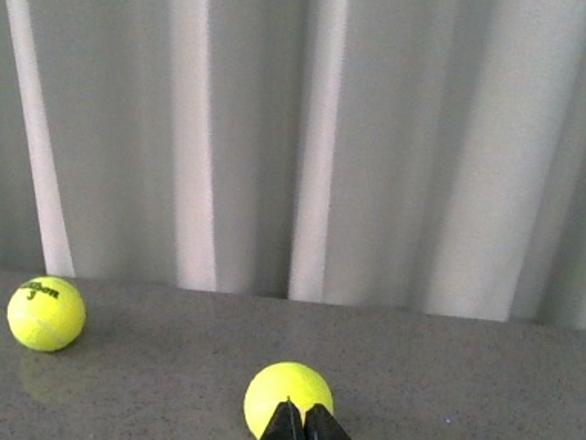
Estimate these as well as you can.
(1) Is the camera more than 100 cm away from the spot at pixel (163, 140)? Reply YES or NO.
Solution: NO
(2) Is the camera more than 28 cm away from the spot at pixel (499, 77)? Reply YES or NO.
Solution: YES
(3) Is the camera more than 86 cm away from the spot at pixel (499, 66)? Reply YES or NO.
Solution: NO
